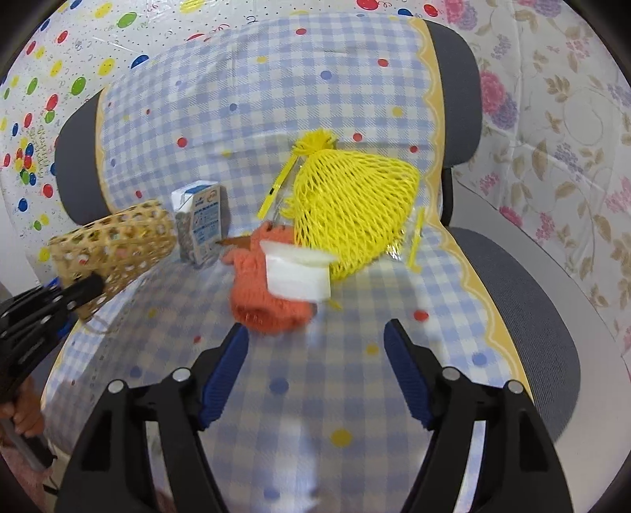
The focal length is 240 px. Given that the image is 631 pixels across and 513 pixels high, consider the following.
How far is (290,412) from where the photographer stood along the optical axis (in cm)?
15.5

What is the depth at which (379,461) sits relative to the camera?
120 mm

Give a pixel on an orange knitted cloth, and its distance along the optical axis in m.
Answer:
(260, 300), 0.198 m

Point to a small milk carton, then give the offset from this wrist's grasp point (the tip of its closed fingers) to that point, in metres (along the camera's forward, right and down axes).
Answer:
(201,225), offset (0.180, -0.158, -0.093)

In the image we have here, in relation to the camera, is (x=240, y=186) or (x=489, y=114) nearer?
(x=240, y=186)

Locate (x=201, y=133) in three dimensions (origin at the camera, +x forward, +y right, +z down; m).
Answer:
(0.279, -0.160, -0.186)

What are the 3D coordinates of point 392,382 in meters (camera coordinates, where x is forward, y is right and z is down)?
(0.167, 0.061, 0.090)

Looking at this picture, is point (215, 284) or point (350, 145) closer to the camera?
point (215, 284)

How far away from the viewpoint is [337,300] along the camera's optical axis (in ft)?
0.792

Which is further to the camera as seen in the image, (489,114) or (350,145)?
(489,114)

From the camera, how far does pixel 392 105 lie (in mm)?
265

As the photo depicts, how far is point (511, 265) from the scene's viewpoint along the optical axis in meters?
0.237

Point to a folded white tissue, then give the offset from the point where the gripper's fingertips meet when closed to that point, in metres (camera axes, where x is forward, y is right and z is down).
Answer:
[298,276], offset (0.080, -0.015, -0.027)

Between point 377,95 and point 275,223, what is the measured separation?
22.9cm

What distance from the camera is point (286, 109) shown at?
0.274 metres

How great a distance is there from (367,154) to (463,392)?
0.289 metres

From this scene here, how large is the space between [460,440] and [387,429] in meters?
0.117

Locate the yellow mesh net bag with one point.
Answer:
(351, 213)

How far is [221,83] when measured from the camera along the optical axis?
0.807ft

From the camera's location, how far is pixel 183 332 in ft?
0.694

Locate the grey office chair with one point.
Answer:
(525,300)

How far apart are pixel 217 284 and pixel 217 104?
24.4cm
